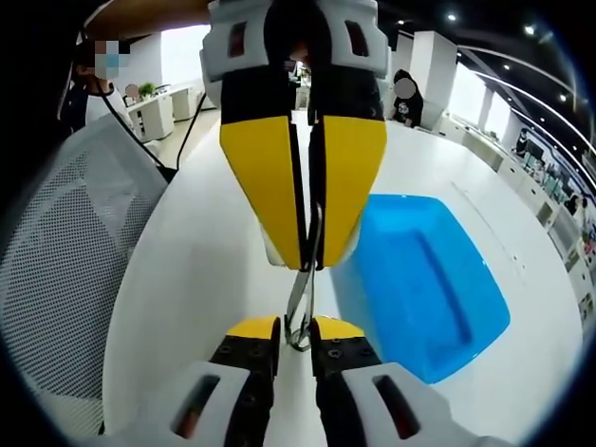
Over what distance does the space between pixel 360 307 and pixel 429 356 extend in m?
0.081

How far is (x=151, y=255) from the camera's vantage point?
0.564ft

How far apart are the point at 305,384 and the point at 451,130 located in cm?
355.8

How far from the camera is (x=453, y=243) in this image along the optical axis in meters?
0.169

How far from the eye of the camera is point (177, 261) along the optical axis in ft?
0.566

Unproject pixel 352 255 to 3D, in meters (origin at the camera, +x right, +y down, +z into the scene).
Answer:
(0.055, 0.032, 0.196)

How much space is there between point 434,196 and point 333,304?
283 millimetres

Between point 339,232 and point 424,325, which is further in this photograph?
point 424,325

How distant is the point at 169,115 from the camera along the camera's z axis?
2508 mm

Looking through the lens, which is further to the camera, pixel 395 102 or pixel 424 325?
pixel 395 102

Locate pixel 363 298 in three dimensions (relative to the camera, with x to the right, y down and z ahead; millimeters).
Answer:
(57, 65, 161)

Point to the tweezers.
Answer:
[305, 280]

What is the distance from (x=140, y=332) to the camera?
11.3cm

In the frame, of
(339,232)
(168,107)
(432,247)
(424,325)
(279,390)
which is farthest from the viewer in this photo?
(168,107)

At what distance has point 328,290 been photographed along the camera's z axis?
0.166 metres

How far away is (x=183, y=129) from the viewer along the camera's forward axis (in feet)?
9.077

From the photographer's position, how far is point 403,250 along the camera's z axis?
20.1 centimetres

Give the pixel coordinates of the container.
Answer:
(424,280)

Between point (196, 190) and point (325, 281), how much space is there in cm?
21.4
